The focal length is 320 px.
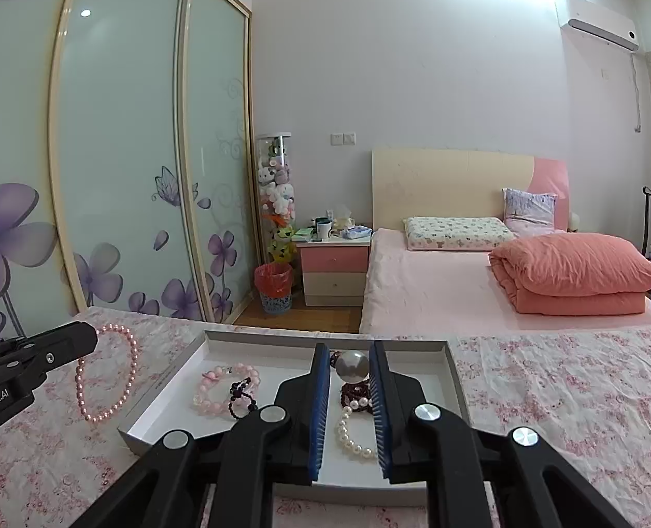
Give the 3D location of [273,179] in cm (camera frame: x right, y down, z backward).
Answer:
(-36.1, -57.9, -212.5)

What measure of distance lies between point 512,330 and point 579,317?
32.9 cm

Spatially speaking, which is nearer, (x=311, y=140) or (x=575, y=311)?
(x=575, y=311)

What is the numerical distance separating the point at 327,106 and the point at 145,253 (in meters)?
1.583

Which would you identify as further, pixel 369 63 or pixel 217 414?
pixel 369 63

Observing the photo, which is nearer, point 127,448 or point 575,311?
point 127,448

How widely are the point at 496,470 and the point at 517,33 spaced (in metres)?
2.759

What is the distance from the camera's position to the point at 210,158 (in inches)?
69.34

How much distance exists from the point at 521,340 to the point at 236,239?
196.7cm

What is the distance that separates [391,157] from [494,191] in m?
0.765

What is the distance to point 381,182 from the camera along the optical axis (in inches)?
83.92

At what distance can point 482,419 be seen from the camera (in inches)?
10.77

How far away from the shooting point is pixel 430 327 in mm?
1028

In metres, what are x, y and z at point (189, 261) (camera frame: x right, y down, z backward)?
(-0.737, -0.016, -1.631)

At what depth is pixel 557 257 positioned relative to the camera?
96.5cm

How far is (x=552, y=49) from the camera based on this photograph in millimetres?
1575

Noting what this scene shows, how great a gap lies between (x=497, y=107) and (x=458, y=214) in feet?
2.864

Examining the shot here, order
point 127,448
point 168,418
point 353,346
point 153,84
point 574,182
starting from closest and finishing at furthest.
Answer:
point 127,448, point 168,418, point 353,346, point 153,84, point 574,182

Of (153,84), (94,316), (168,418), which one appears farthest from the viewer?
(153,84)

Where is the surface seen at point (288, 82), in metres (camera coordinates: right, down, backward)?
(-0.295, -1.344, -2.093)

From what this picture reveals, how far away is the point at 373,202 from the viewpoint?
2181 mm

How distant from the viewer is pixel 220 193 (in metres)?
1.890

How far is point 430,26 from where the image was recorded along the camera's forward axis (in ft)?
5.779
